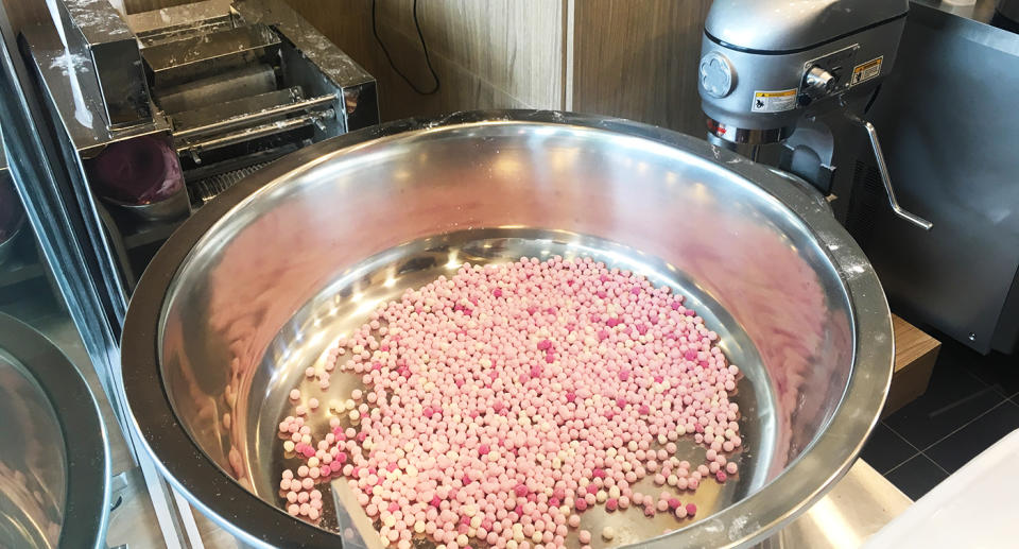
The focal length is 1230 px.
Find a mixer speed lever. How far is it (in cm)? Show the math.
Position in the image: (887, 177)
Opposite edges: (850, 114), (923, 229)
Span in the image = √((923 − 850)² + (229 − 114)²) = 136 px
Physical span ≈ 15.8 cm
Distance from the camera = focal length × physical span ÷ span in the image = 1230 × 15.8 ÷ 136 = 142.9 cm
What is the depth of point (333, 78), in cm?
143.3
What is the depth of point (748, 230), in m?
1.288
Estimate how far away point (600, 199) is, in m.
1.408
